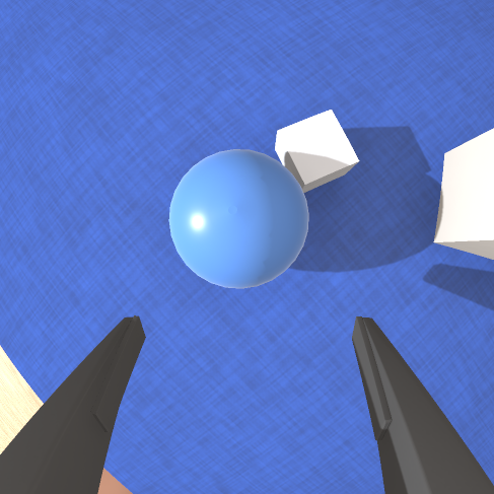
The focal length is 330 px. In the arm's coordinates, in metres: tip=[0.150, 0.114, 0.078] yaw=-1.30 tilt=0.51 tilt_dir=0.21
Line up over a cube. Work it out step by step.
Cube: pixel (315, 150)
Where the gripper would land: (252, 296)
Error right in the image ~ 0.033 m
Error up in the image ~ 0.077 m
Image right, in the arm's axes = (cos(yaw), sin(yaw)) = (cos(-1.30), sin(-1.30)) = (0.267, -0.964)
Image up, in the arm's axes = (-sin(yaw), cos(yaw)) = (0.964, 0.267)
Move = error right * image right + error up * image up = 0.033 * (0.267, -0.964) + 0.077 * (0.964, 0.267) = (0.083, -0.011) m
New position = tip + move = (0.150, 0.114) + (0.083, -0.011) = (0.233, 0.103) m
Distance to move = sqrt(0.083**2 + (-0.011)**2) = 0.084 m
Lined up to begin with (within 0.02 m)? 0.084 >= 0.02, so no
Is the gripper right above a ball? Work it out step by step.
Ball: pixel (238, 218)
Where the gripper would land: (252, 296)
Error right in the image ~ -0.003 m
Error up in the image ~ 0.038 m
Image right, in the arm's axes = (cos(yaw), sin(yaw)) = (cos(-1.30), sin(-1.30)) = (0.267, -0.964)
Image up, in the arm's axes = (-sin(yaw), cos(yaw)) = (0.964, 0.267)
Move = error right * image right + error up * image up = -0.003 * (0.267, -0.964) + 0.038 * (0.964, 0.267) = (0.036, 0.013) m
New position = tip + move = (0.150, 0.114) + (0.036, 0.013) = (0.186, 0.127) m
Distance to move = sqrt(0.036**2 + 0.013**2) = 0.038 m
Lined up (within 0.02 m)? 0.038 >= 0.02, so no
